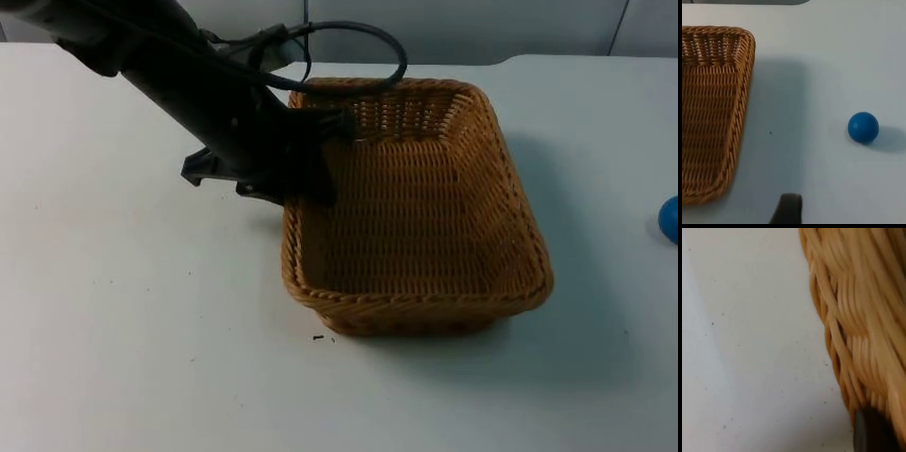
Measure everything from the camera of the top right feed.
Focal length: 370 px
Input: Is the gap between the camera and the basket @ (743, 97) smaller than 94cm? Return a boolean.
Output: true
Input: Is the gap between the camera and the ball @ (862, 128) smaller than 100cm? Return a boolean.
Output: true
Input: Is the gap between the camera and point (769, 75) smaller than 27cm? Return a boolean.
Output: false
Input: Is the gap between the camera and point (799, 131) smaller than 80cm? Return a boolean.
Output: true
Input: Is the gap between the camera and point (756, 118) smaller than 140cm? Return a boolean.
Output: true
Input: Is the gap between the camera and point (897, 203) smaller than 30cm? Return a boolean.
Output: false
